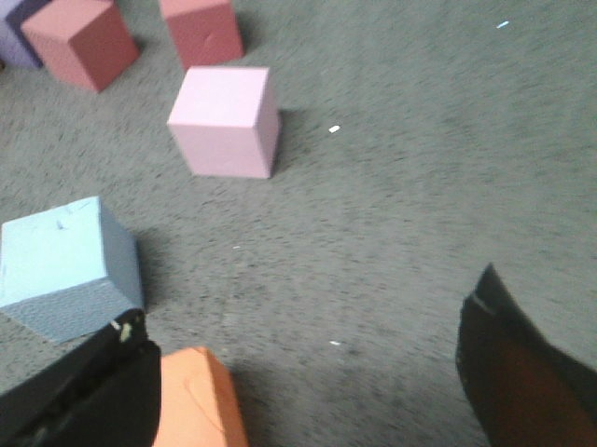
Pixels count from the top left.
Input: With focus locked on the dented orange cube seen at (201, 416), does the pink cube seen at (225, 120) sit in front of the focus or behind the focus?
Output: behind the focus
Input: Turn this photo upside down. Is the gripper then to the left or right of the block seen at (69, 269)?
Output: left
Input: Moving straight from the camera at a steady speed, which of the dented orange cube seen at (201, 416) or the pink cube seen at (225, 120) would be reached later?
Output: the pink cube
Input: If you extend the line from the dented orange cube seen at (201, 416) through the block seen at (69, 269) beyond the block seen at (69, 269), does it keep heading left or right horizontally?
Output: left
